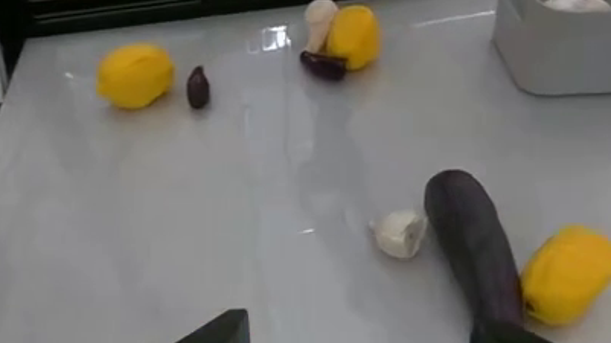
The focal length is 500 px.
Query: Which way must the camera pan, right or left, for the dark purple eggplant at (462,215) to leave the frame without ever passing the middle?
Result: left
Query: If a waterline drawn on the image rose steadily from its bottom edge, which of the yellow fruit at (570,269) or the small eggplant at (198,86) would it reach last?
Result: the small eggplant
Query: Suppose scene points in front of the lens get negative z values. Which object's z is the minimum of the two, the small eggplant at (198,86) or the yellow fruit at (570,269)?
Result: the small eggplant
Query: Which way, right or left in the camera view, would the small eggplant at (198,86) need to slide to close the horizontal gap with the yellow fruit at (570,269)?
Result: right
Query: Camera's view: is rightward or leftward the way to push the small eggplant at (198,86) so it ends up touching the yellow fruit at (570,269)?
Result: rightward
